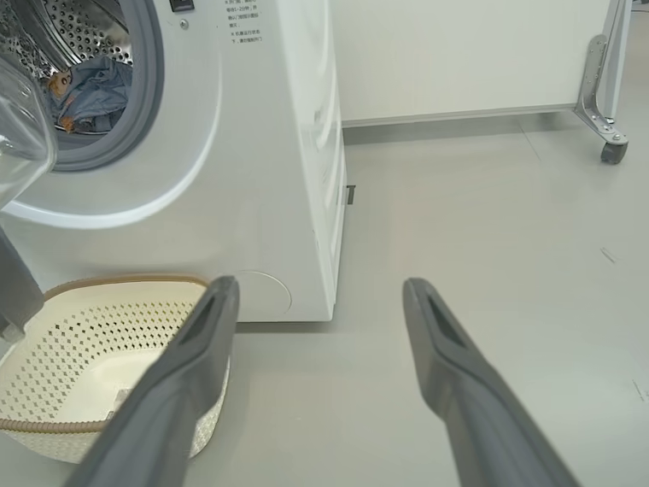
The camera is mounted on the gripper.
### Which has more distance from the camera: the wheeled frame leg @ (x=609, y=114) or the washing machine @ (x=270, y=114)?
Farther: the wheeled frame leg

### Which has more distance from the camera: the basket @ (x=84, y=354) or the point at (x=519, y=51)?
Farther: the point at (x=519, y=51)

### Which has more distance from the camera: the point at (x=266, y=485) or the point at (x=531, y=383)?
Farther: the point at (x=531, y=383)

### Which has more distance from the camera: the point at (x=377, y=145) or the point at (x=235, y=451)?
Farther: the point at (x=377, y=145)

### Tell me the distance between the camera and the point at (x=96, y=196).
I'd say 51.1 centimeters.

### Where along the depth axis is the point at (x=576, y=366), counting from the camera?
Depth: 54.5 centimeters.

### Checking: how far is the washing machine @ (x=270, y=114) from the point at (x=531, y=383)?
That's roughly 45.4 centimeters.

